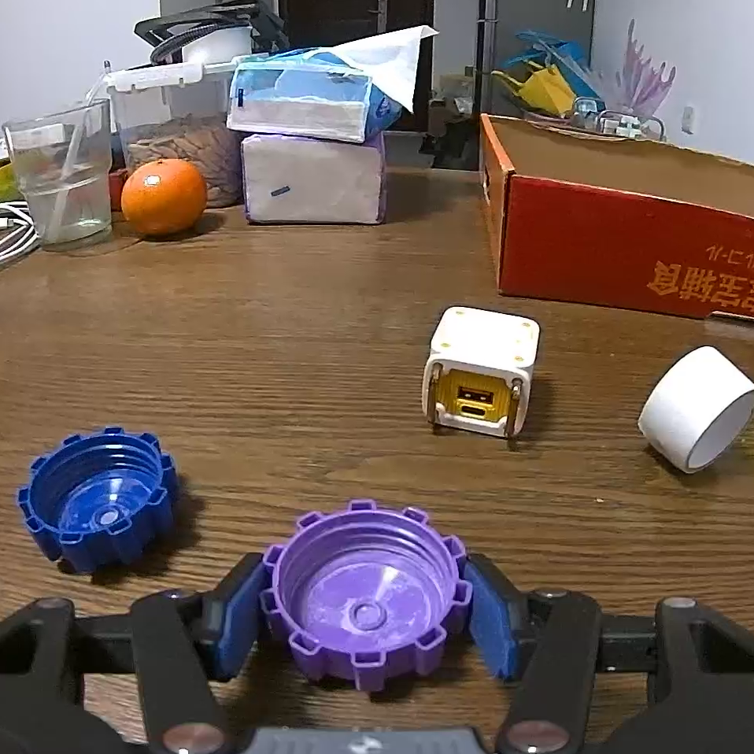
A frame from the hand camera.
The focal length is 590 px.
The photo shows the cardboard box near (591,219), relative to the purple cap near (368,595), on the right.
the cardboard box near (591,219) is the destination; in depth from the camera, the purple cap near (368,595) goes farther
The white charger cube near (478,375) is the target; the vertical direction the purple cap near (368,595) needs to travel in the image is up.
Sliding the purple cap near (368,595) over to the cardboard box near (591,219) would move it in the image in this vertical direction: up.
